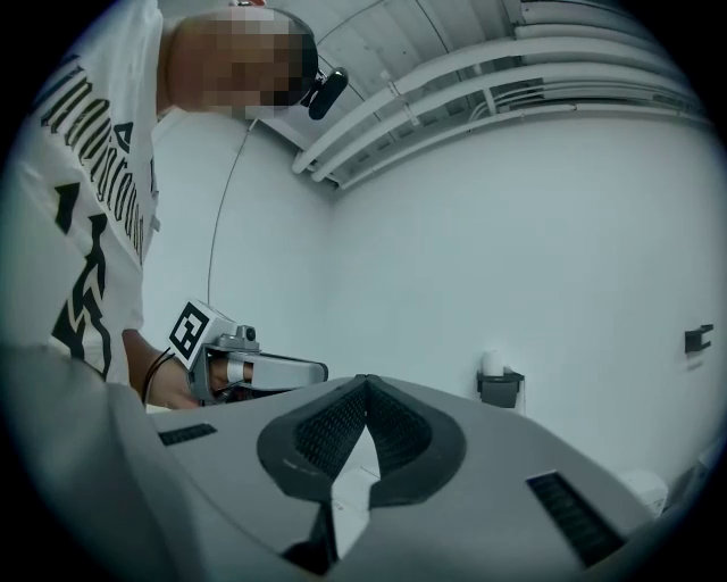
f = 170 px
> distance from the roll located at column 493, row 363 to pixel column 501, row 322?
187 mm
> Along the viewing direction, how far away is the roll located at column 493, row 363?
550 mm
> Pixel column 335, row 267 or pixel column 501, row 322: which one is farther away from the camera?
pixel column 335, row 267
> Depth estimate for pixel column 404, row 135, please.
1234 mm
> Tell me the distance between the camera and pixel column 260, row 179.
1027 mm
> Looking at this photo, would you say pixel column 317, row 248 is nearer to the camera than pixel column 265, row 282? Answer yes or no.
no
